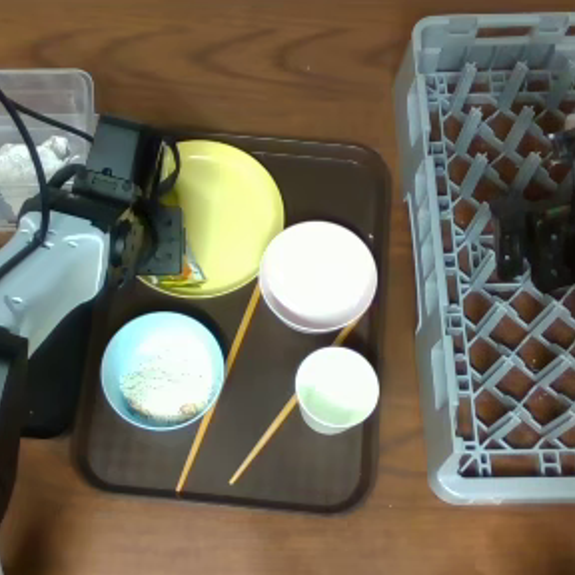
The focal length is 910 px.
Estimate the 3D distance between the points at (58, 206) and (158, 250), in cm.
19.2
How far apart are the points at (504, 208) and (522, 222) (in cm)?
1.8
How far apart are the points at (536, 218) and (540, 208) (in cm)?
1.1
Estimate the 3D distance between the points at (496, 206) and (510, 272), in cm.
6.1
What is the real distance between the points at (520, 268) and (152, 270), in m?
0.329
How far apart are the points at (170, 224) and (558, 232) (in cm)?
34.5
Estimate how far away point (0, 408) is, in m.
0.481
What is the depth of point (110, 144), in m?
0.730
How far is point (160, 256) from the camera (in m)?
0.853
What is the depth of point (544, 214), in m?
0.670
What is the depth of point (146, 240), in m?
0.806
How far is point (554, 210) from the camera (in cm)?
66.8
